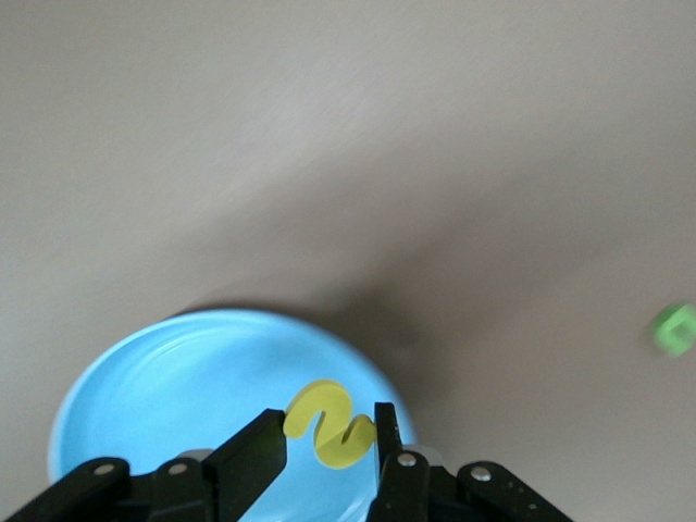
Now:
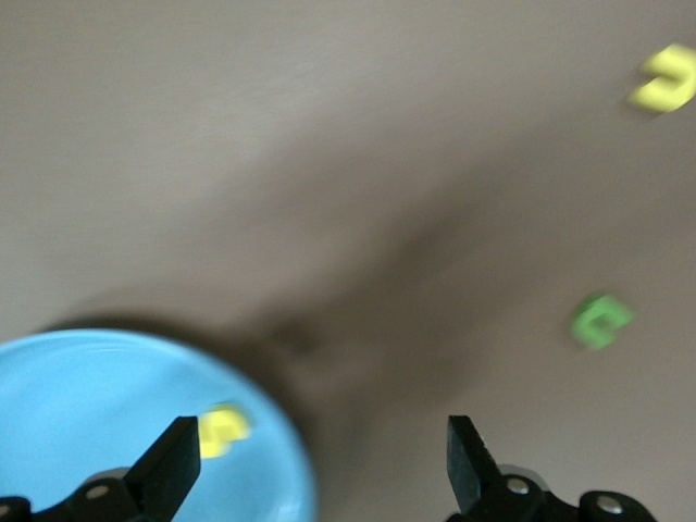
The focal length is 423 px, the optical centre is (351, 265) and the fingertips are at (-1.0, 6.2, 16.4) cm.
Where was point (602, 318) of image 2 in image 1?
[682, 325]
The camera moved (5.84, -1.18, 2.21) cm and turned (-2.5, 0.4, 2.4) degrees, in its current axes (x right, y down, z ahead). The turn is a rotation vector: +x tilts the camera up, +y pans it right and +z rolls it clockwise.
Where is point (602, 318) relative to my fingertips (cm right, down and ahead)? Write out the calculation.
Same point in image 1: (682, 325)
Lens distortion: small
Without the rotation = (682, 325) rotated by (2.5, -0.4, -2.4) degrees = (678, 292)
Parallax in x = 678 - 602 = 76 px
Pixels from centre = 678 - 351 = 327 px
Depth = (focal length × move right - pixels from centre × move ahead) / parallax = (423 × 5.84 - 327 × 2.21) / 76 = (2470.32 - 722.67) / 76 = 1747.65 / 76 = 23.0 cm
Right of the camera ≈ 13.8 cm
Down from the camera ≈ 2.9 cm
From the fingertips = (right, down, depth) - fingertips = (13.8, 2.9, 23.0) - (-1.0, 6.2, 16.4) = (14.8, -3.3, 6.6) cm
Between the fingers? no
